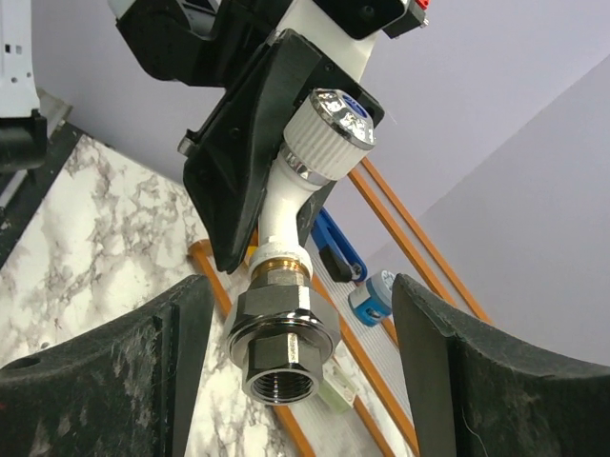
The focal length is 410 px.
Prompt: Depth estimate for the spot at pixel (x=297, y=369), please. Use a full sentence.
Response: Along the camera's viewing axis, the spot at pixel (x=297, y=369) is 127 millimetres out.

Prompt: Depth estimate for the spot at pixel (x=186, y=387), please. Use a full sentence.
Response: Along the camera's viewing axis, the spot at pixel (x=186, y=387) is 120 millimetres out.

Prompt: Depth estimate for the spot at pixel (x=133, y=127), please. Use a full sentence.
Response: Along the camera's viewing axis, the spot at pixel (x=133, y=127) is 769 millimetres out.

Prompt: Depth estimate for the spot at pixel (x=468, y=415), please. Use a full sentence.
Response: Along the camera's viewing axis, the spot at pixel (x=468, y=415) is 73 millimetres out.

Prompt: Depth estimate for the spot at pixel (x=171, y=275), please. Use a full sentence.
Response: Along the camera's viewing axis, the spot at pixel (x=171, y=275) is 635 millimetres out.

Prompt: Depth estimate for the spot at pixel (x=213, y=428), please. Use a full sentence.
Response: Along the camera's viewing axis, the spot at pixel (x=213, y=428) is 526 millimetres out.

